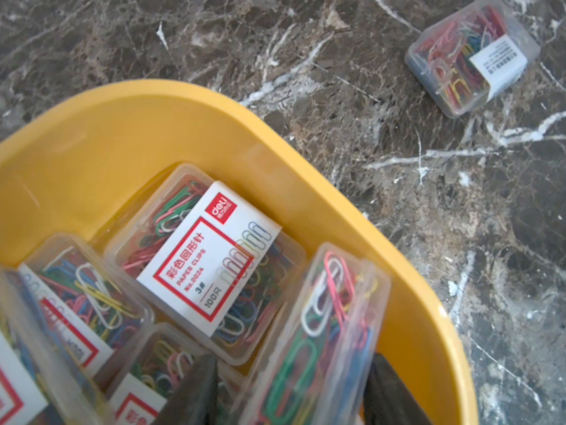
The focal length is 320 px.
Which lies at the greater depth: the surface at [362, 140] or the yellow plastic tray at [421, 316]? surface at [362, 140]
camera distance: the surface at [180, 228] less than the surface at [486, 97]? Yep
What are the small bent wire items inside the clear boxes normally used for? Holding sheets of paper together
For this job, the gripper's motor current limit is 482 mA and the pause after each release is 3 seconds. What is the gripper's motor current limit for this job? The gripper's motor current limit is 482 mA.
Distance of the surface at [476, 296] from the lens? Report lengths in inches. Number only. 6.8
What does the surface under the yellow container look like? It is dark grey-brown with white, marble-like veins.
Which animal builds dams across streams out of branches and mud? The beaver
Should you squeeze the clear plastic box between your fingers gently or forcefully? Gently
